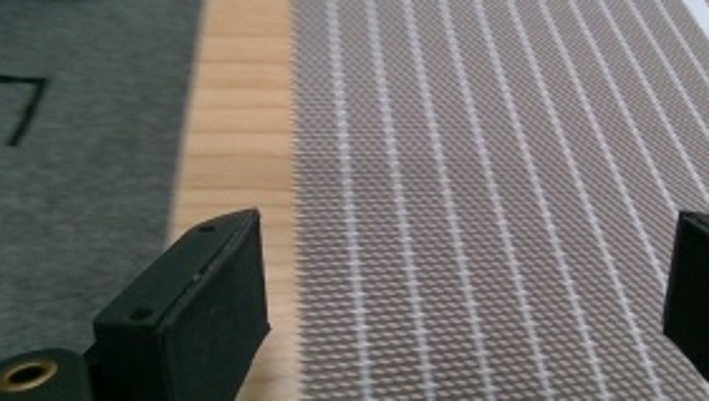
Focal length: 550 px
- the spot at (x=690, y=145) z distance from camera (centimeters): 15.7
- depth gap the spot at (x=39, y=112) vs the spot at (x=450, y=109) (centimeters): 83.3
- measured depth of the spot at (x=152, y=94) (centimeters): 103.3
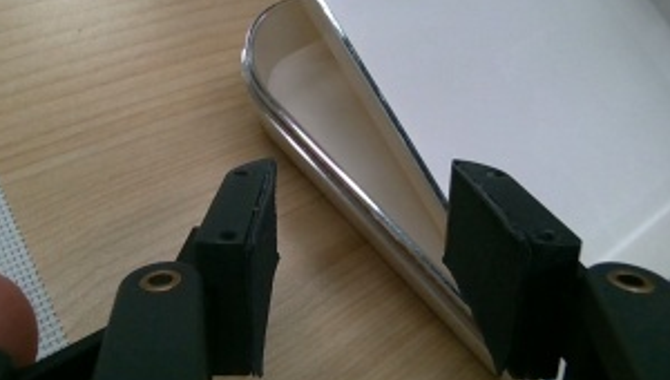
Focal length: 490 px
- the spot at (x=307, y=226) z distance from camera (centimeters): 14.3
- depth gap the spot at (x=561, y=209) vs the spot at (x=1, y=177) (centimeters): 4.4
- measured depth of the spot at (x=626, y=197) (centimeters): 17.9
